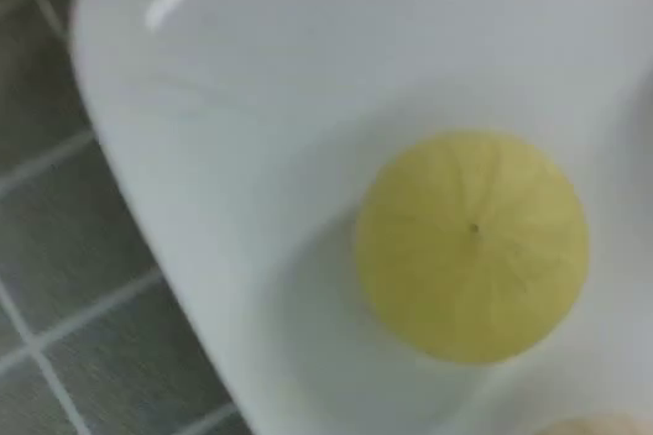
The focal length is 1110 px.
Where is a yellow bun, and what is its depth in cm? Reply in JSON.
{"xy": [470, 247], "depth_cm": 25.2}
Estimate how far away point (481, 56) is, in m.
0.291
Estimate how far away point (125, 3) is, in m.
0.274
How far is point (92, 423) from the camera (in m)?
0.298
